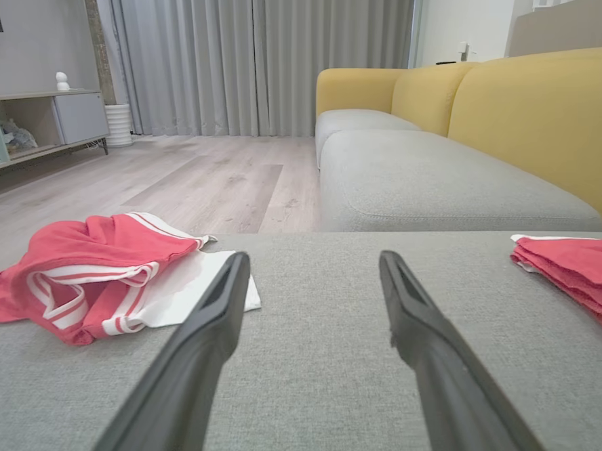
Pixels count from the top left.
Please determine whether the spot at pixel [41, 260] is closer to the camera than the spot at pixel [192, 179]. True or false?
=> True
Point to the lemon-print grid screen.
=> Not in the image
